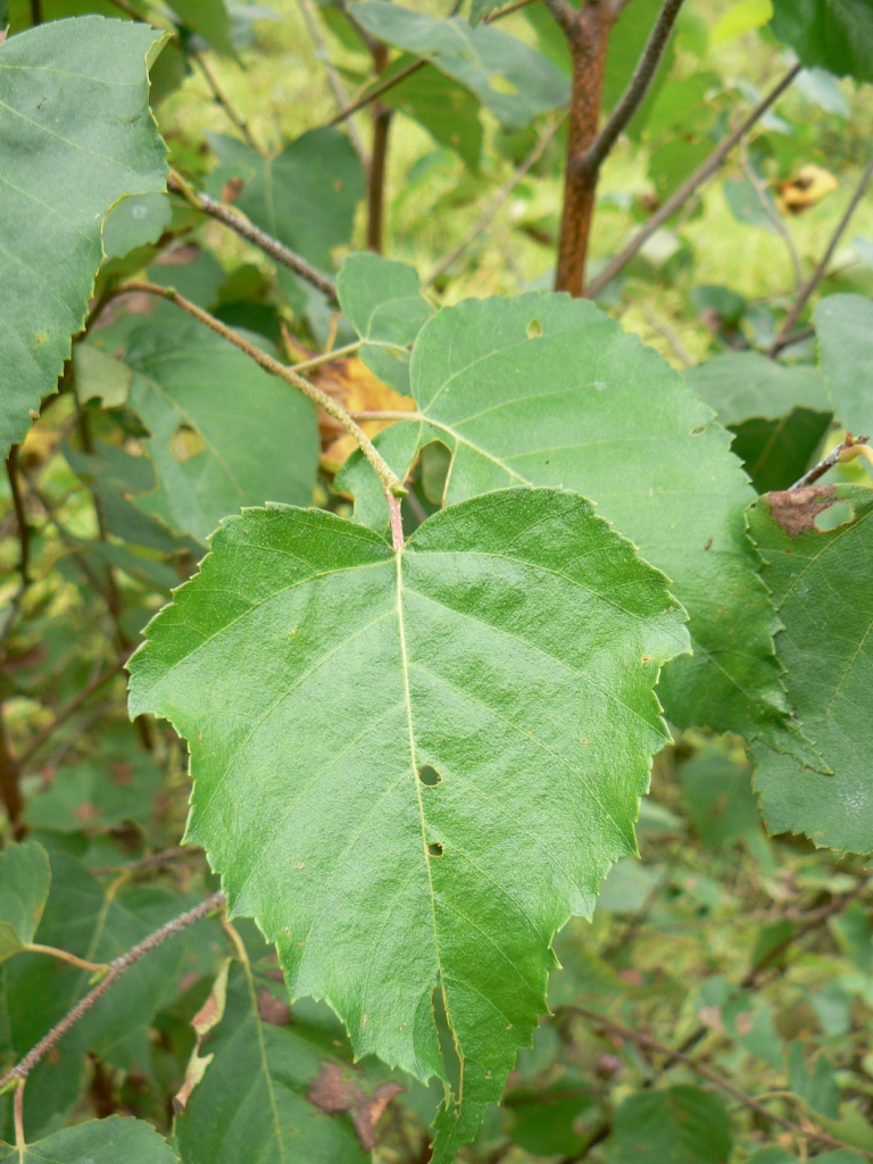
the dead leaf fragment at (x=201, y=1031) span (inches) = 0.8
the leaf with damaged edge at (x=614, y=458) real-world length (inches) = 2.5
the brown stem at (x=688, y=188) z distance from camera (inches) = 8.4
